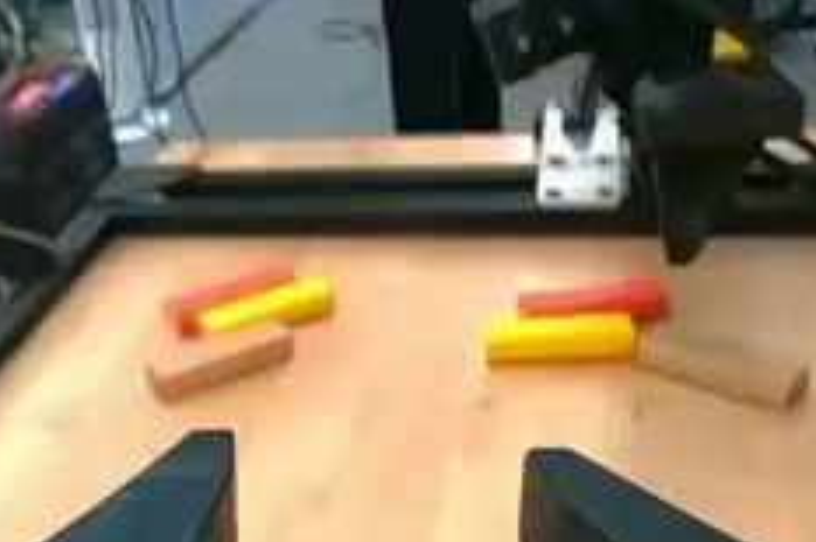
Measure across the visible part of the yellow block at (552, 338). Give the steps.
Physical size ≈ 7.2 cm
Endpoints: (487, 342), (634, 335)
Size in pixels = sqrt((634 - 487)^2 + (342 - 335)^2) = 147 px
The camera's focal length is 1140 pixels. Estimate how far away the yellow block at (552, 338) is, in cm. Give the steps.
Distance = focal length * physical size / size in pixels = 1140 * 7.2 / 147 = 55.8 cm
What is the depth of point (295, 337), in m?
0.623
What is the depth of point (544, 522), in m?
0.098
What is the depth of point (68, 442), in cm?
55.4
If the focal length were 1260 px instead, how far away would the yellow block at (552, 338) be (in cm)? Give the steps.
Distance = focal length * physical size / size in pixels = 1260 * 7.2 / 147 = 61.7 cm
